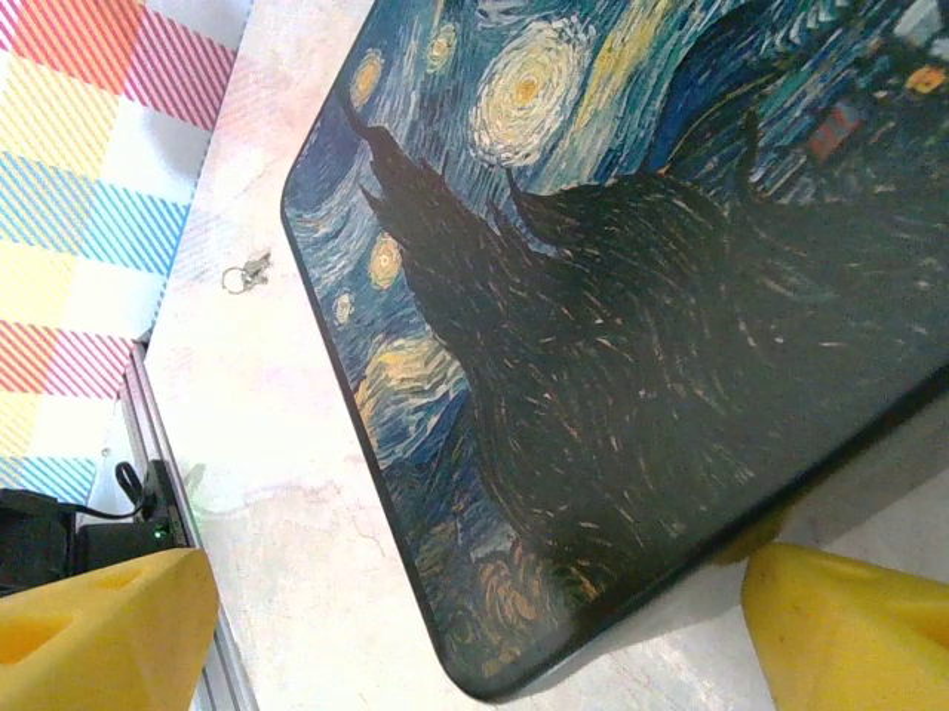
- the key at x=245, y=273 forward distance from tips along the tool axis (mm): 369
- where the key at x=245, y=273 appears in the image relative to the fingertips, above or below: above
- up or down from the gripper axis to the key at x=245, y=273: down
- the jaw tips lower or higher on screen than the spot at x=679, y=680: higher
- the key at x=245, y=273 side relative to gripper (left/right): left
